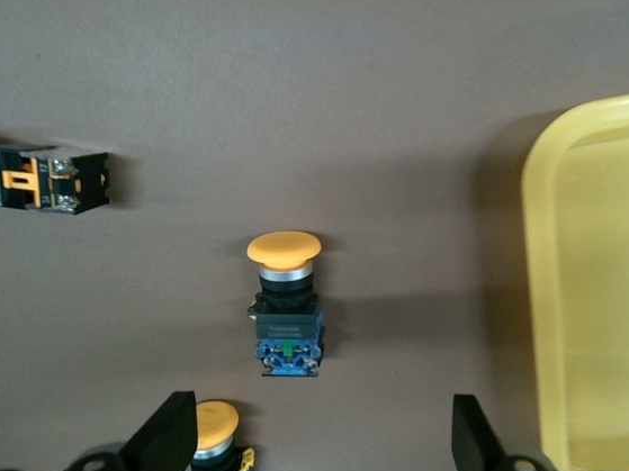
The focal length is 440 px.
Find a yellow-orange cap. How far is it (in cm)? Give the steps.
Position in the image: (281, 251)
Endpoints: (248, 250), (320, 250)
Apparent span = 320 - 248 = 72 px
True span ~ 3.7 cm
Distance from the camera = focal length * true span / apparent span = 440 * 3.7 / 72 = 22.6 cm
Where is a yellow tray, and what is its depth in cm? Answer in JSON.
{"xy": [619, 177], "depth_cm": 23.8}
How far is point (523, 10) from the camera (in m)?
0.217
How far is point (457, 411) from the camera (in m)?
0.141
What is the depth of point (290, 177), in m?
0.243
